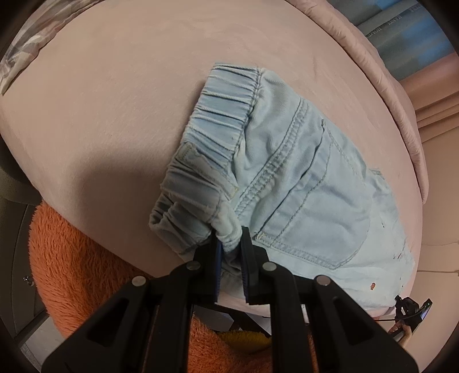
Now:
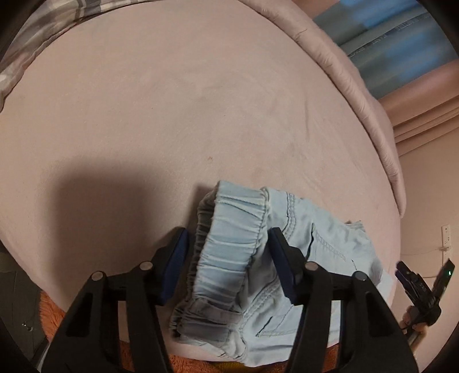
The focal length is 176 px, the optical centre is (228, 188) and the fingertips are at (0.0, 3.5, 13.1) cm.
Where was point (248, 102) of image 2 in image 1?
[253, 44]
